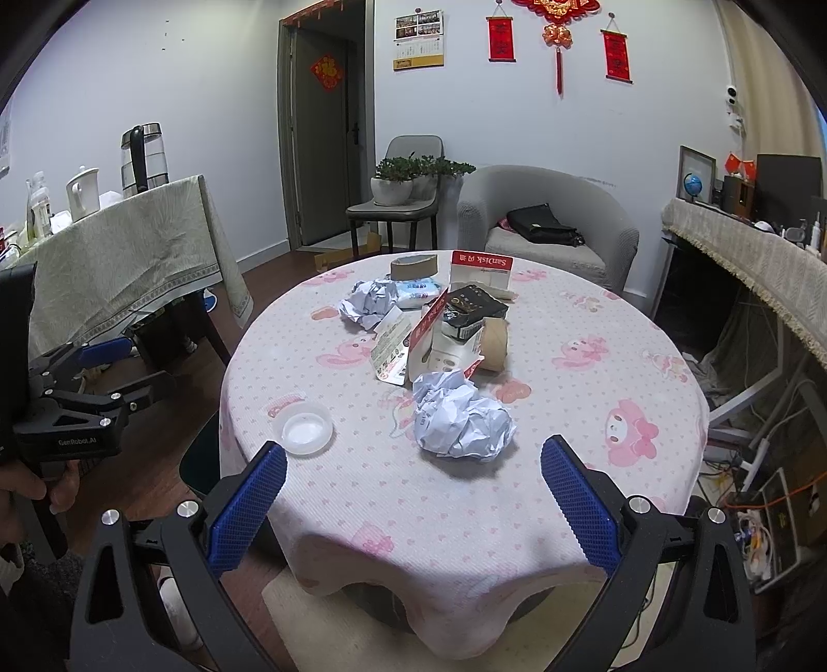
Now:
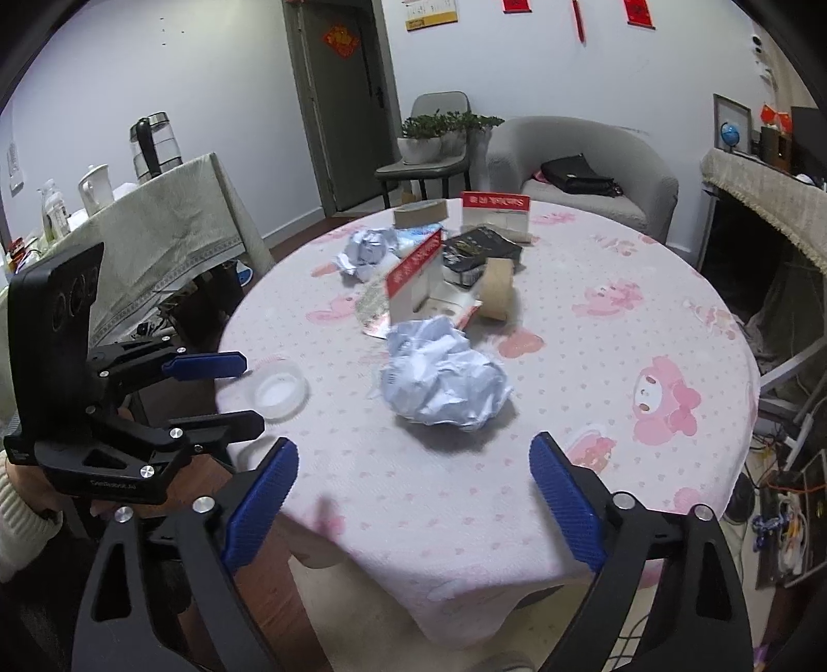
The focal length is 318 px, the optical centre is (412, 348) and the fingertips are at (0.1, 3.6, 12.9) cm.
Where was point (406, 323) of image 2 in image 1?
[428, 374]
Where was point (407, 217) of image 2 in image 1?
[403, 270]
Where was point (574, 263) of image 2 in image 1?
[550, 320]
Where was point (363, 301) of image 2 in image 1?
[376, 350]
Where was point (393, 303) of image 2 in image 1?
[411, 355]
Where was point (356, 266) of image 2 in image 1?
[360, 315]
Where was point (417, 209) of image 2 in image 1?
[412, 263]
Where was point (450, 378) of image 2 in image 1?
[477, 420]
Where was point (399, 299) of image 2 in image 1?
[416, 352]
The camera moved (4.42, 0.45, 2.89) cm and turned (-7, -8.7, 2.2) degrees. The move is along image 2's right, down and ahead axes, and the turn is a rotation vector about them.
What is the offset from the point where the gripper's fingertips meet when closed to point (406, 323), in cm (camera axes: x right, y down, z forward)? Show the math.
Same point in image 1: (428, 374)
Lens distortion: small
With the camera's turn undone = (428, 374) rotated by (7, 8.7, -2.2) degrees = (477, 334)
Disparity in x = 477 - 406 = 71 px
Pixels from centre = 477 - 412 = 65 px
Depth = (focal length * move right - pixels from centre * move ahead) / disparity = (318 * 4.42 - 65 * 2.89) / 71 = (1405.56 - 187.85) / 71 = 1217.71 / 71 = 17.2 cm
Right of the camera = (x - centre x) * depth / focal length = (406 - 412) * 17.2 / 318 = -0.3 cm
Down from the camera = (y - centre y) * depth / focal length = (323 - 348) * 17.2 / 318 = -1.4 cm
Offset = (right, down, depth) - fingertips = (-0.3, -1.4, 17.2) - (0.1, 3.6, 12.9) = (-0.4, -5.0, 4.3) cm
Between the fingers? no
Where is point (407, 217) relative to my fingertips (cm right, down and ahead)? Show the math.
Same point in image 1: (403, 270)
Lens distortion: small
With the camera's turn undone = (403, 270) rotated by (7, 8.7, -2.2) degrees = (448, 226)
Disparity in x = 448 - 407 = 41 px
Pixels from centre = 448 - 412 = 36 px
Depth = (focal length * move right - pixels from centre * move ahead) / disparity = (318 * 4.42 - 36 * 2.89) / 41 = (1405.56 - 104.04) / 41 = 1301.52 / 41 = 31.7 cm
Right of the camera ≈ -0.6 cm
Down from the camera ≈ -13.9 cm
Offset = (right, down, depth) - fingertips = (-0.6, -13.9, 31.7) - (0.1, 3.6, 12.9) = (-0.7, -17.5, 18.8) cm
Between the fingers? no
